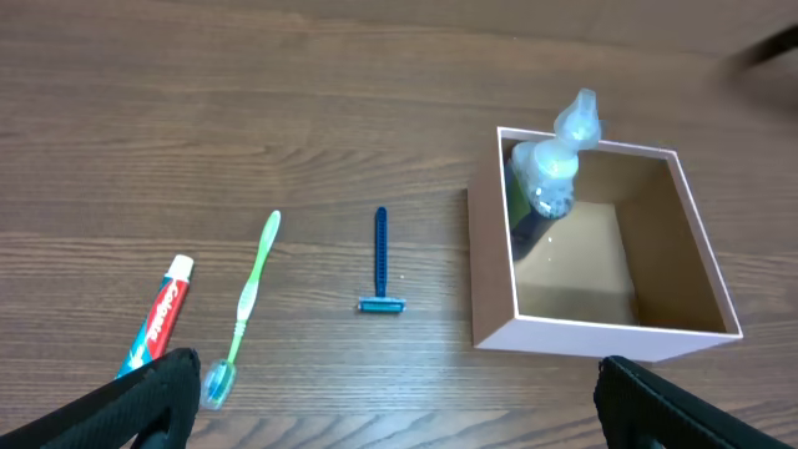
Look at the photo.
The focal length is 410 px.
### Which direction and how far sideways to align the fingertips with the toothpaste tube at [157, 321]?
20 cm to the left

### Estimate how much forward motion is left before the fingertips draw level with the toothpaste tube at [157, 321].
~20 cm

